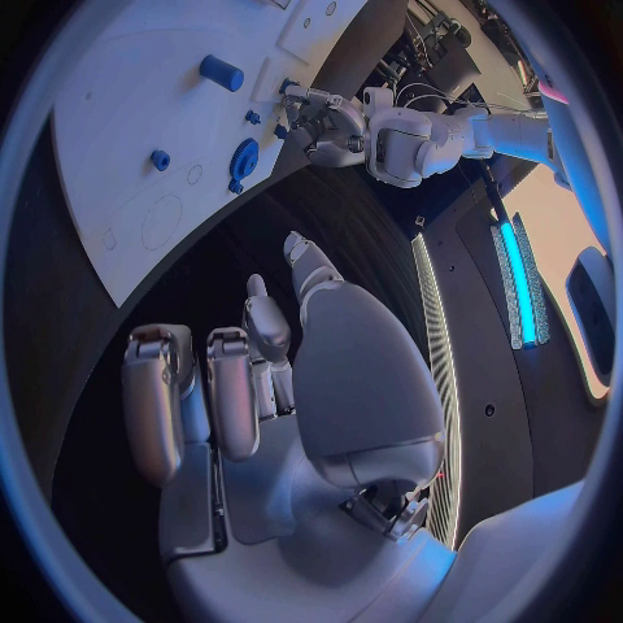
Q: Order pixel [166, 265] and pixel [434, 225] by distance to the camera: which is closest?
A: pixel [166, 265]
Q: Which is further into the scene, pixel [213, 142] or pixel [412, 227]?
A: pixel [412, 227]
Q: Pixel [422, 322]: less than 3 ft from camera?
A: No
